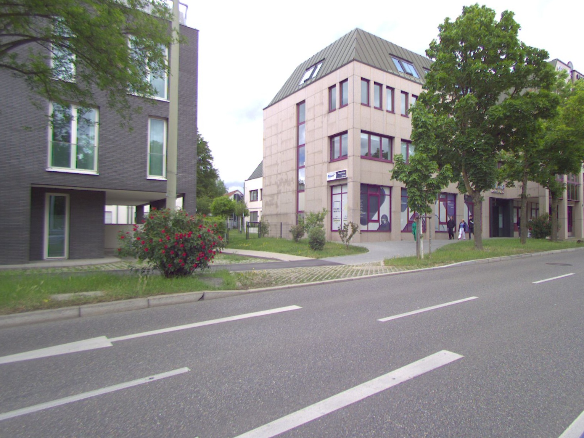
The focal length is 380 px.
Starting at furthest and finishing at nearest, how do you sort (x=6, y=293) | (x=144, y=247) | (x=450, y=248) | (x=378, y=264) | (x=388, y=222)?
(x=388, y=222) → (x=450, y=248) → (x=378, y=264) → (x=144, y=247) → (x=6, y=293)

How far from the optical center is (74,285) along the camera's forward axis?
763 centimetres

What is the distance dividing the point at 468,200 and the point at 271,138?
56.2 ft

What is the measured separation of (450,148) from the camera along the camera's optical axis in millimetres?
19008

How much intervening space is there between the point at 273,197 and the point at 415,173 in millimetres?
18674

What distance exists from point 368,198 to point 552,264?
502 inches

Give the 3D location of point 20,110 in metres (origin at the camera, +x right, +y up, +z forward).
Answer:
(-10.01, 3.87, 14.59)

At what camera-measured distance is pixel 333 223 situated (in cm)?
2555

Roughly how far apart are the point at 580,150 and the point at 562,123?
4.73m

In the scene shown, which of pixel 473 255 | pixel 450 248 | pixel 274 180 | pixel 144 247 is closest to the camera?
pixel 144 247

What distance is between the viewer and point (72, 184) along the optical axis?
15.4m

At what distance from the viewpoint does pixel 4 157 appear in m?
14.3

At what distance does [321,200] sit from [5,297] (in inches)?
825

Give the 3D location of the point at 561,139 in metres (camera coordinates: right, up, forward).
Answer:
(15.03, 4.26, 20.26)

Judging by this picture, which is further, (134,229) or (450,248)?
(450,248)

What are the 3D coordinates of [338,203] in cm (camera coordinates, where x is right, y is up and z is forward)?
(310, 100, 2518)

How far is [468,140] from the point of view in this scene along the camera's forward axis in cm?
1716

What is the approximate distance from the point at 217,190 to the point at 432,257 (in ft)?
207

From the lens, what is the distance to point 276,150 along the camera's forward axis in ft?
103

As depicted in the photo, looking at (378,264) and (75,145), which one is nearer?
(378,264)

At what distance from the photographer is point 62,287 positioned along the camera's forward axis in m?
7.33

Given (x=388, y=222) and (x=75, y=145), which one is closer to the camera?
(x=75, y=145)

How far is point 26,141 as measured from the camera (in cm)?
1467
